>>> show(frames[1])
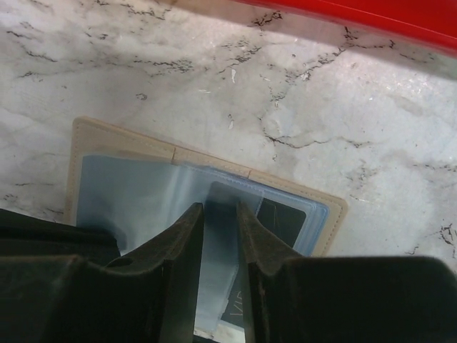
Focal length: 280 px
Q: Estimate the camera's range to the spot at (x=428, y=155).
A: approx. 14.4 centimeters
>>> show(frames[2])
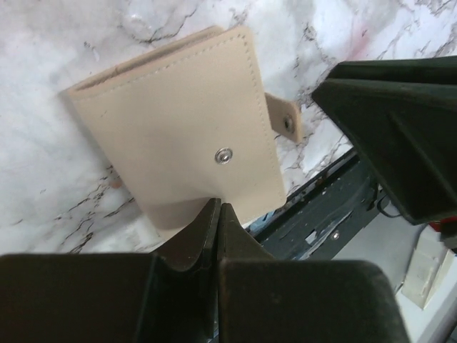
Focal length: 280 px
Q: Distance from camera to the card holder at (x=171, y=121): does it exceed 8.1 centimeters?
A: yes
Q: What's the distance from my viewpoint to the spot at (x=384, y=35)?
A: approx. 24.2 centimeters
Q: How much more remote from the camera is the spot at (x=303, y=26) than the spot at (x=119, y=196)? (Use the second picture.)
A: approx. 3.5 centimeters
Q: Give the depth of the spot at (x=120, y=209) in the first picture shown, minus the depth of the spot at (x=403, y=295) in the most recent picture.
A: -59.1 centimeters
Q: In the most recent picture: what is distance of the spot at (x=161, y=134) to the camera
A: approx. 11.7 centimeters
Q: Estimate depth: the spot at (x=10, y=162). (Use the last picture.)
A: approx. 10.9 centimeters
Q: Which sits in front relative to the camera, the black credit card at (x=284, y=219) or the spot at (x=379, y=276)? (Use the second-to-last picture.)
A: the spot at (x=379, y=276)
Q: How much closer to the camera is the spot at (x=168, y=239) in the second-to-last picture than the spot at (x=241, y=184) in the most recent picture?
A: 5.6 centimeters
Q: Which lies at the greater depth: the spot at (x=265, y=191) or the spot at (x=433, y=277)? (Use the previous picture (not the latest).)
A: the spot at (x=265, y=191)
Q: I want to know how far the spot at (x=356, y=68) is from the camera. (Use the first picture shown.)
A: approx. 13.7 centimeters
